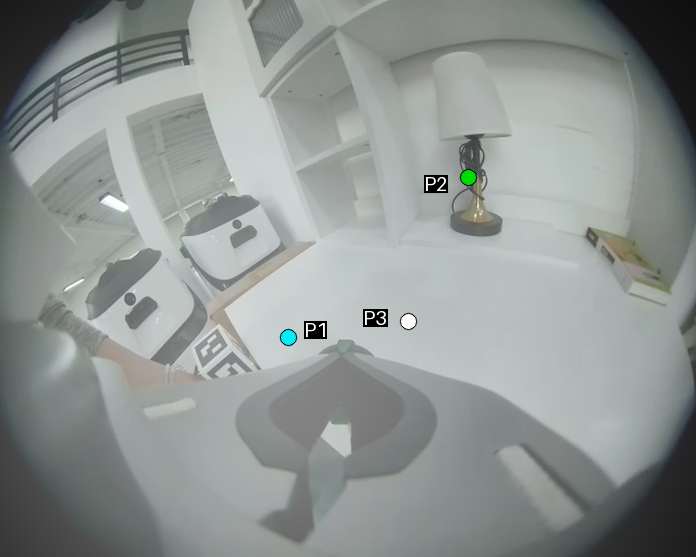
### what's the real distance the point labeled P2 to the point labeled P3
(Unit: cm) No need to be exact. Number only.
37

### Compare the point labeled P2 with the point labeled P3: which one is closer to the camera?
point labeled P3

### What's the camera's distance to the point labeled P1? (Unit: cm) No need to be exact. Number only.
25

